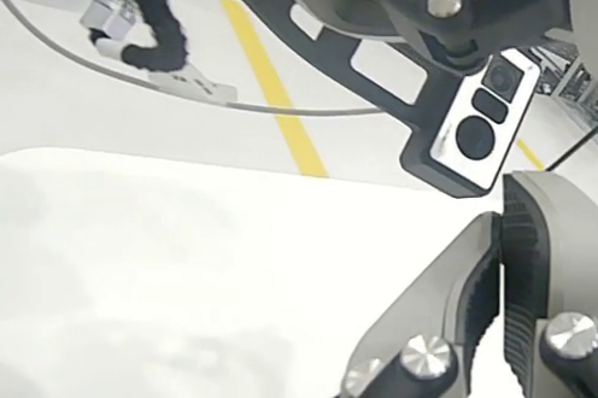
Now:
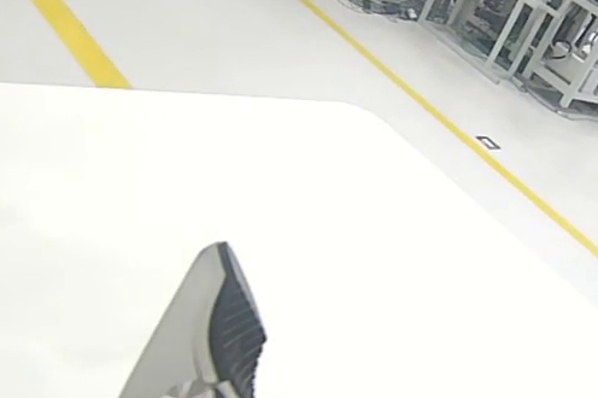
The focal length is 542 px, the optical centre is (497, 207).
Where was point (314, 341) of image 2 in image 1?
out of view
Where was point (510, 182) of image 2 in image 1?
out of view
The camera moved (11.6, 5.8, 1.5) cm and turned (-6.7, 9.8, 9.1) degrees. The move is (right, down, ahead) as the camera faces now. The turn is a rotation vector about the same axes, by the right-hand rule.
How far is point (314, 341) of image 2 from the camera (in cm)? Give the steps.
Match in image 1: out of view, so can't triangulate
Depth ≈ 37.6 cm
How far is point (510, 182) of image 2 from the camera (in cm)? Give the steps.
Match in image 1: out of view, so can't triangulate
Depth ≈ 259.5 cm
